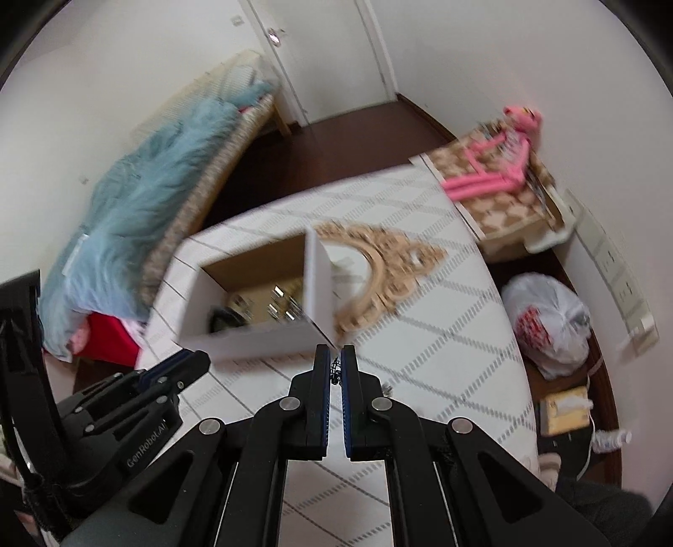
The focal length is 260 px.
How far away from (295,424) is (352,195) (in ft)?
1.31

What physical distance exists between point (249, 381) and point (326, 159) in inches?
60.17

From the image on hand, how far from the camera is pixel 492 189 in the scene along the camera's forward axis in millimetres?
602

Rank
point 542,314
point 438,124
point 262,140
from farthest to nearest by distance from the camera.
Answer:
point 262,140, point 438,124, point 542,314

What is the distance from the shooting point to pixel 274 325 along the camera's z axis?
22.5cm

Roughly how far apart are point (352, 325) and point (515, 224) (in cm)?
53.7

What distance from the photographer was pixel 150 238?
552 millimetres

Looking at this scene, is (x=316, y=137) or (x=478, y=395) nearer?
(x=478, y=395)

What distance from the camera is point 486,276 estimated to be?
256 millimetres

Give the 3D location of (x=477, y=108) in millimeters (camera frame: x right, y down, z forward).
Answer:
(568, -705, 732)

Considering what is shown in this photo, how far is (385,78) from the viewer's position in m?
1.70

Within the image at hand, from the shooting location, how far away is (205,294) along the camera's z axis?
0.33 metres

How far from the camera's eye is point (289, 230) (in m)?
0.41

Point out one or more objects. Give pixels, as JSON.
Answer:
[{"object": "chain", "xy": [335, 372]}]

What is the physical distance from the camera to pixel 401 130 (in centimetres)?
146.8

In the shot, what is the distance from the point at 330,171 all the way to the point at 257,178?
591mm

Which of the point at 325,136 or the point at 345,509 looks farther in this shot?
the point at 325,136

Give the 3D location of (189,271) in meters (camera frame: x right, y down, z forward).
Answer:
(-0.284, -0.028, 0.454)
